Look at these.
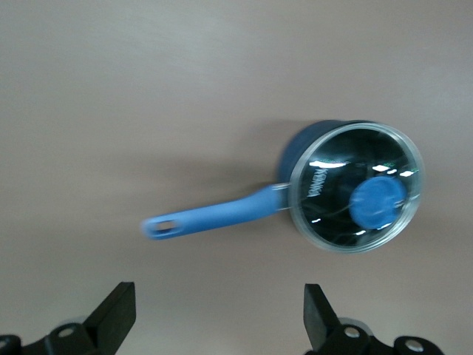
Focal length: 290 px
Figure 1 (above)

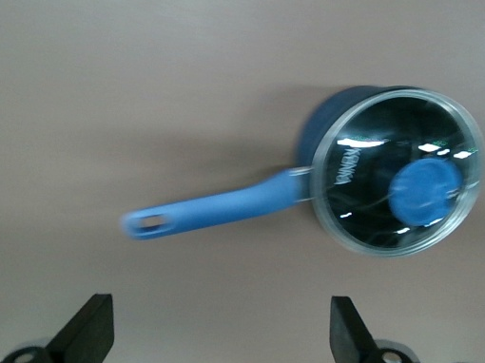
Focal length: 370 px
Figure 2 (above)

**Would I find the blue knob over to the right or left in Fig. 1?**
right

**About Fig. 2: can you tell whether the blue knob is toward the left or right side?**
right

